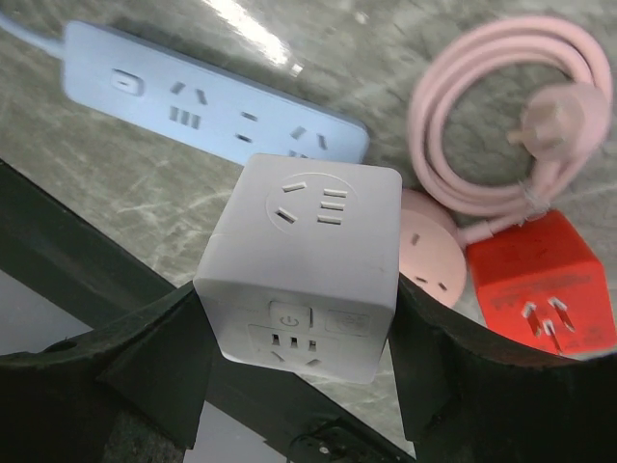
range to the spot at pixel [288, 129]: 0.205 m
range to the spot at pixel [450, 224]: 0.229 m
range to the spot at pixel [121, 423]: 0.074 m
range to the spot at pixel [169, 227]: 0.295 m
